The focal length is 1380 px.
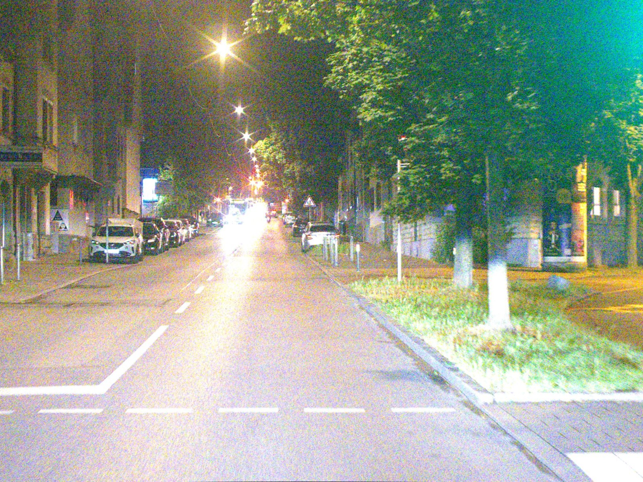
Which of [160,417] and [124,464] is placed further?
[160,417]

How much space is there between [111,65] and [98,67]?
715 cm

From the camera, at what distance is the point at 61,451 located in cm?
908

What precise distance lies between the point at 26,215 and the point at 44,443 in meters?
40.3

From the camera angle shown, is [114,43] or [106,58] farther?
[114,43]

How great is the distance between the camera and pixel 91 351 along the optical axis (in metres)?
16.2

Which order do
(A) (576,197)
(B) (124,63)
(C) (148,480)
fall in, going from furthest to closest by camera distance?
(B) (124,63)
(A) (576,197)
(C) (148,480)

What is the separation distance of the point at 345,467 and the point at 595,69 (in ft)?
31.3

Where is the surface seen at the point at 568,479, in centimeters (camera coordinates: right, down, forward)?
(143, 137, 801)

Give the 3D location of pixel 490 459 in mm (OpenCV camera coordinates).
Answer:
(1082, 1391, 8839)

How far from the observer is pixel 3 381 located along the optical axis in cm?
1316

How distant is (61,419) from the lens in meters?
10.5

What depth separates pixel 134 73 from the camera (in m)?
79.3

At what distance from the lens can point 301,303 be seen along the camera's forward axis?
1016 inches

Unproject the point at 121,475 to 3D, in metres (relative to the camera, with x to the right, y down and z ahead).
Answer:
(-1.19, 1.39, 8.20)

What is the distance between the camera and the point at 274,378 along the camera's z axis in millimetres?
13271

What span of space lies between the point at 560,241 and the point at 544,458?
3621cm

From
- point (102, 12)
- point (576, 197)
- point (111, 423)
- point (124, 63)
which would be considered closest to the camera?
point (111, 423)

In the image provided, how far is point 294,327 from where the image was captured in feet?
65.2

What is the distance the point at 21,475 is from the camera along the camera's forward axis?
325 inches

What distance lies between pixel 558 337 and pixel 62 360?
19.3ft

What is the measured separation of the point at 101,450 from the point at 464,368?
193 inches

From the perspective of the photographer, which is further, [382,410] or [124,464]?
[382,410]
